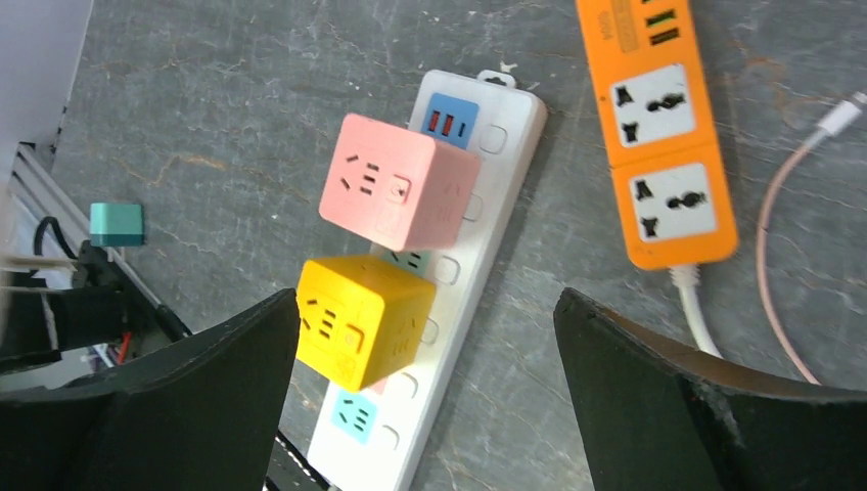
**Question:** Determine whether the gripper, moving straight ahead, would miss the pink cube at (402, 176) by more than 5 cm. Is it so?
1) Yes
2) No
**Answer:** 2

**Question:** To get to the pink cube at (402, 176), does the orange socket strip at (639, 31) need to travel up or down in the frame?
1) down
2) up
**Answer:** 1

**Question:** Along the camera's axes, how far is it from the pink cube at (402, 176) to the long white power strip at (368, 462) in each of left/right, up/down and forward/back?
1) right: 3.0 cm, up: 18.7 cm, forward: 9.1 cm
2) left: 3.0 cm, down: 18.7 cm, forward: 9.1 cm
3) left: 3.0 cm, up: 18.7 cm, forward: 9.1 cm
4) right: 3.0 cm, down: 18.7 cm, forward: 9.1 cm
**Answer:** 2

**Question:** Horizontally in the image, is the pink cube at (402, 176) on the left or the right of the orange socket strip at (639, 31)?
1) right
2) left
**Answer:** 2

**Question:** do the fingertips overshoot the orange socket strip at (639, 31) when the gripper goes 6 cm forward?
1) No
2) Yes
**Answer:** 1

